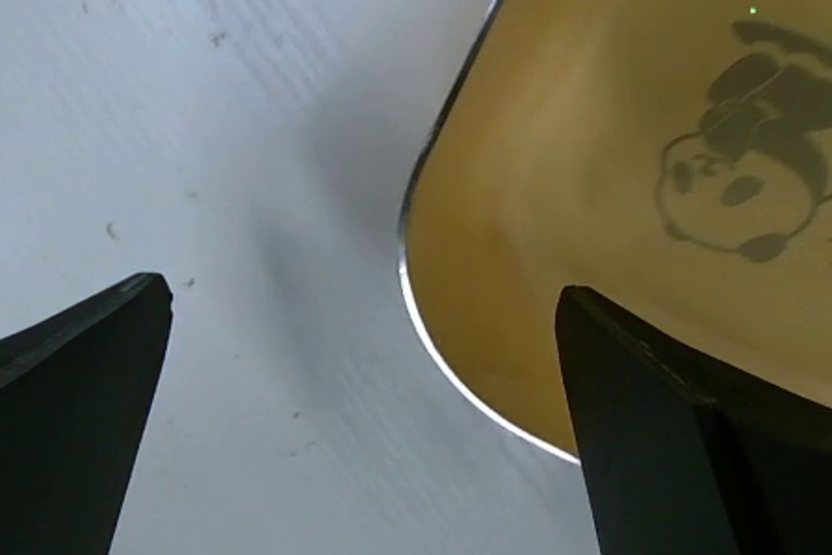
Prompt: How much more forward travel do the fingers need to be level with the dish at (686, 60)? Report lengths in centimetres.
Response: Approx. 3.4 centimetres.

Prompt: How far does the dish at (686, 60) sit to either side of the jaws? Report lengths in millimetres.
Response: Right 65 millimetres.

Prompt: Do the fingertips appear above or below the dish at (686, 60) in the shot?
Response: Below.

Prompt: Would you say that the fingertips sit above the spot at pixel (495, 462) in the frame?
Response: Yes.

